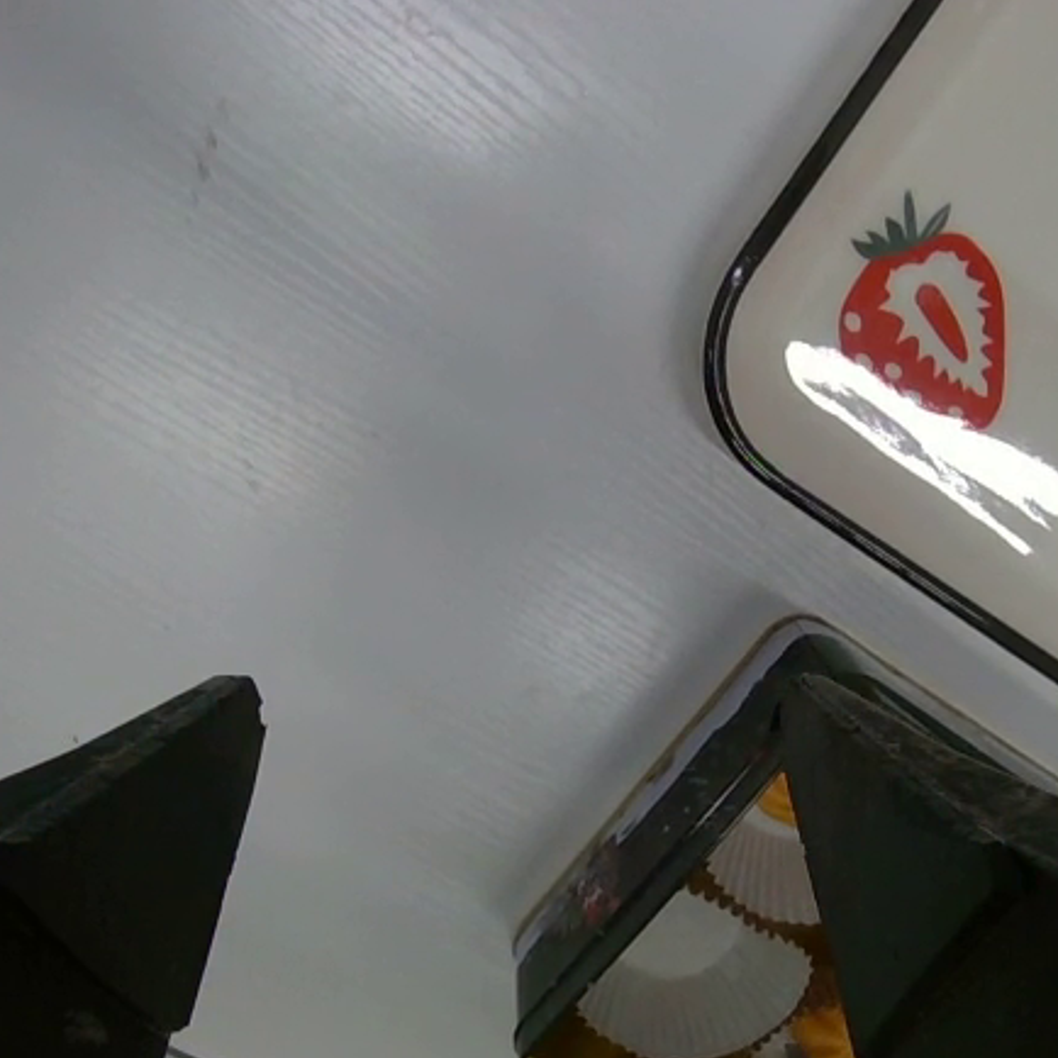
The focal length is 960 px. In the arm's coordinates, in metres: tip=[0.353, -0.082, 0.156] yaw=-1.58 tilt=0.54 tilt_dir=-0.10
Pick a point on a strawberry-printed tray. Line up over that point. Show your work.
Strawberry-printed tray: at (1017, 340)
Going straight down, the gripper lands at: (510, 480)
Error right in the image ≈ 0.147 m
Error up in the image ≈ 0.039 m
Image right, in the arm's axes = (cos(yaw), sin(yaw)) = (cos(-1.58), sin(-1.58)) = (-0.009, -1.000)
Image up, in the arm's axes = (-sin(yaw), cos(yaw)) = (1.000, -0.009)
Move = error right * image right + error up * image up = 0.147 * (-0.009, -1.000) + 0.039 * (1.000, -0.009) = (0.038, -0.147) m
Goal = tip + move = (0.353, -0.082) + (0.038, -0.147) = (0.391, -0.229) m
Length of the move = sqrt(0.038^2 + (-0.147)^2) = 0.152 m
Lined up before the move (within 0.02 m)? 0.152 >= 0.02, so no
